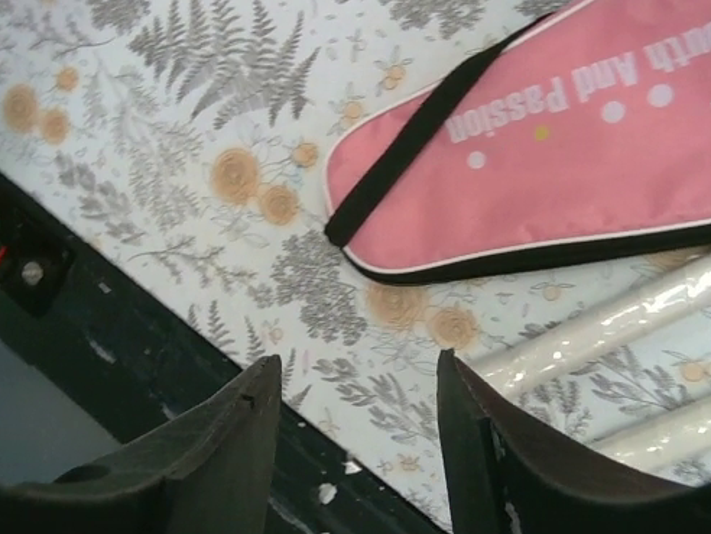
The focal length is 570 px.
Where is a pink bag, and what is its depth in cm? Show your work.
Position in the image: (649, 119)
Edge pixels: (563, 8), (599, 258)
Apparent size = √((599 − 563)² + (258 − 8)²) = 253 px
Physical size ≈ 14.0 cm
Depth = focal length × physical size / apparent size = 570 × 14.0 / 253 = 31.5 cm
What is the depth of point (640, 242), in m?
0.301
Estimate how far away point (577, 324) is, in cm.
32.3
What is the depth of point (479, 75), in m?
0.327
